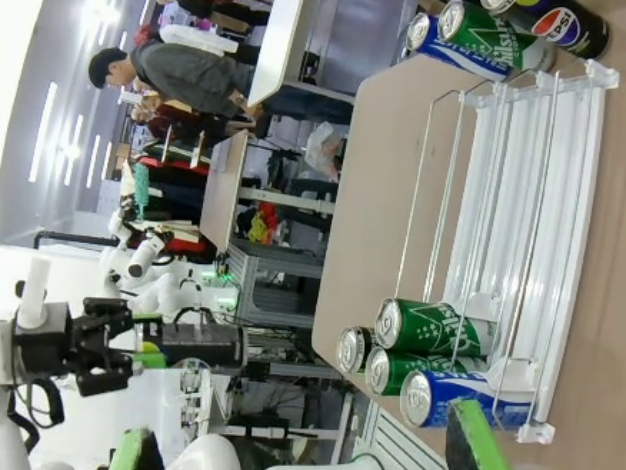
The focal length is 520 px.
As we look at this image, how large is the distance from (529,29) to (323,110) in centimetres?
206.8

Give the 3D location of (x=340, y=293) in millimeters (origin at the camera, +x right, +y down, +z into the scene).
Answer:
(54, 113, 1004)

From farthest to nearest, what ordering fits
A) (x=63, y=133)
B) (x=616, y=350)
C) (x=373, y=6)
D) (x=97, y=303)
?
(x=63, y=133) > (x=373, y=6) > (x=97, y=303) > (x=616, y=350)

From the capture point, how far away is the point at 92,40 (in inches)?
179.99

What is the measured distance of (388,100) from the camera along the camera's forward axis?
952 millimetres

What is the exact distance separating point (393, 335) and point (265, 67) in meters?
1.880

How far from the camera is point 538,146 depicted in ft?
1.762

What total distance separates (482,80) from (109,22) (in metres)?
5.121

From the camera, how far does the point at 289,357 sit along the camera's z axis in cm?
295.5

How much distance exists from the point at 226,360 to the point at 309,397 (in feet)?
8.521

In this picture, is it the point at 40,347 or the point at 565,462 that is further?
the point at 40,347

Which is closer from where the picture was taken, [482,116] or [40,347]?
[40,347]

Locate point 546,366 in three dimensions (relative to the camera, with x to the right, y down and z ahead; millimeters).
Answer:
(231, 127, 468)

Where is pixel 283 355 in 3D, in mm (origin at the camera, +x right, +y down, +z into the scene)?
(-173, 691, 2956)

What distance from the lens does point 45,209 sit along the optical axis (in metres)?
4.484

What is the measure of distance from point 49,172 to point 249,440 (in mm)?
3266

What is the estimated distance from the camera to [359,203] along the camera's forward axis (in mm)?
989

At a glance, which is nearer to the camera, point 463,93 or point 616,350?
point 616,350

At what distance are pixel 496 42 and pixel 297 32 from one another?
143.9 cm

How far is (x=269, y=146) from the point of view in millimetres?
4173

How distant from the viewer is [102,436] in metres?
3.333

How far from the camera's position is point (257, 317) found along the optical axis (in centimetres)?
255.8

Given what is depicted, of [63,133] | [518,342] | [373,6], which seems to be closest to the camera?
[518,342]
